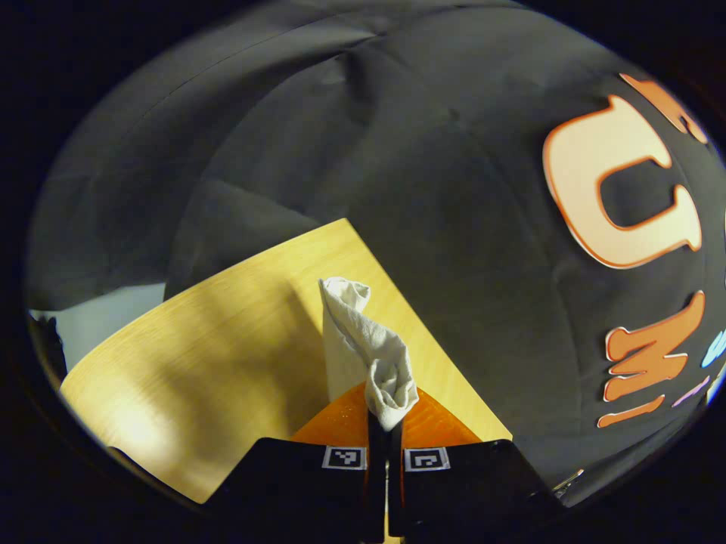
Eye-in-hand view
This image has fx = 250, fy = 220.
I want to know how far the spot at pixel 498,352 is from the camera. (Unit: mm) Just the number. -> 436
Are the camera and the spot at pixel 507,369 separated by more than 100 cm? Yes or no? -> no
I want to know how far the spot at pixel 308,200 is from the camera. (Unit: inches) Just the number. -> 18.9
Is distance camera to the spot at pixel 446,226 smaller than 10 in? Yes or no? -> no
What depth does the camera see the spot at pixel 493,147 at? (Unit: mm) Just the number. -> 319
